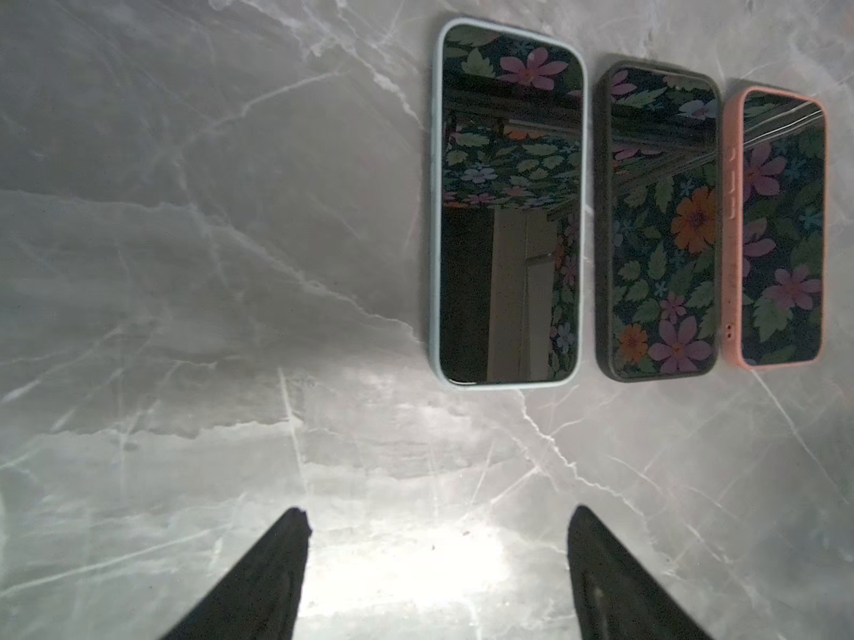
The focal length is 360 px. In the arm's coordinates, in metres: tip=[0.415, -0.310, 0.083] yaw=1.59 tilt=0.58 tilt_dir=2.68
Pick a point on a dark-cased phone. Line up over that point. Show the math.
Dark-cased phone: at (659, 222)
Where the gripper would land: (393, 453)
Gap right in the picture ≈ 0.135 m
Gap up in the picture ≈ 0.103 m
Picture right, in the arm's axes = (cos(yaw), sin(yaw)) = (cos(1.59), sin(1.59)) = (-0.019, 1.000)
Picture up, in the arm's axes = (-sin(yaw), cos(yaw)) = (-1.000, -0.019)
Move = gap right × picture right + gap up × picture up = 0.135 × (-0.019, 1.000) + 0.103 × (-1.000, -0.019) = (-0.106, 0.133) m
Target = tip + move = (0.415, -0.310) + (-0.106, 0.133) = (0.309, -0.177) m
Distance to move = √((-0.106)² + 0.133²) = 0.170 m
Lined up before the move (within 0.02 m)? 0.170 ≥ 0.02, so no
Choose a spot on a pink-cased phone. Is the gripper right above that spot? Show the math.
Pink-cased phone: at (778, 227)
Where the gripper would land: (393, 453)
Gap right in the picture ≈ 0.223 m
Gap up in the picture ≈ 0.108 m
Picture right, in the arm's axes = (cos(yaw), sin(yaw)) = (cos(1.59), sin(1.59)) = (-0.019, 1.000)
Picture up, in the arm's axes = (-sin(yaw), cos(yaw)) = (-1.000, -0.019)
Move = gap right × picture right + gap up × picture up = 0.223 × (-0.019, 1.000) + 0.108 × (-1.000, -0.019) = (-0.112, 0.221) m
Target = tip + move = (0.415, -0.310) + (-0.112, 0.221) = (0.303, -0.089) m
Distance to move = √((-0.112)² + 0.221²) = 0.248 m
Lined up (within 0.02 m)? 0.248 ≥ 0.02, so no
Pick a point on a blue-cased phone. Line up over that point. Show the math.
Blue-cased phone: at (508, 204)
Where the gripper would land: (393, 453)
Gap right in the picture ≈ 0.052 m
Gap up in the picture ≈ 0.107 m
Picture right, in the arm's axes = (cos(yaw), sin(yaw)) = (cos(1.59), sin(1.59)) = (-0.019, 1.000)
Picture up, in the arm's axes = (-sin(yaw), cos(yaw)) = (-1.000, -0.019)
Move = gap right × picture right + gap up × picture up = 0.052 × (-0.019, 1.000) + 0.107 × (-1.000, -0.019) = (-0.108, 0.050) m
Target = tip + move = (0.415, -0.310) + (-0.108, 0.050) = (0.307, -0.260) m
Distance to move = √((-0.108)² + 0.050²) = 0.119 m
Lined up before the move (within 0.02 m)? 0.119 ≥ 0.02, so no
